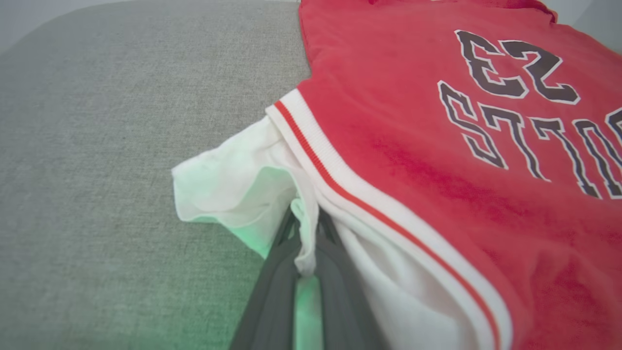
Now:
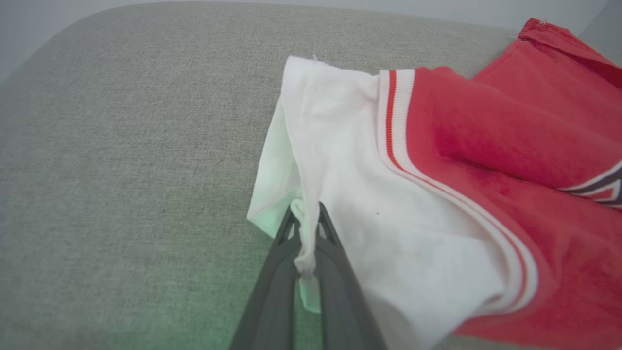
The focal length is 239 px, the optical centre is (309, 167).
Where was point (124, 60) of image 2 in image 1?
[88, 62]
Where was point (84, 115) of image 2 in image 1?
[42, 122]
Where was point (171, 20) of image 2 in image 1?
[141, 18]
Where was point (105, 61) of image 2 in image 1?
[68, 64]
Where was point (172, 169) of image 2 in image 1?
[129, 180]
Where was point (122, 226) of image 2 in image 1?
[72, 244]
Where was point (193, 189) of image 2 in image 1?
[149, 202]
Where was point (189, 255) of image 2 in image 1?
[141, 276]
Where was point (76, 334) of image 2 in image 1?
out of view
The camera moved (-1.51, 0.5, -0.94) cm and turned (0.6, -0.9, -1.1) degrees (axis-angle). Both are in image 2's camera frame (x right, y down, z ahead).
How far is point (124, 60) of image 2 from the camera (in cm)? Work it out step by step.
Same point in image 1: (88, 62)
Lens distortion: too large to triangulate
Depth ≈ 19.0 cm
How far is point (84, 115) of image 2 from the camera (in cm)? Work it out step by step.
Same point in image 1: (42, 122)
Lens distortion: too large to triangulate
Depth ≈ 15.5 cm
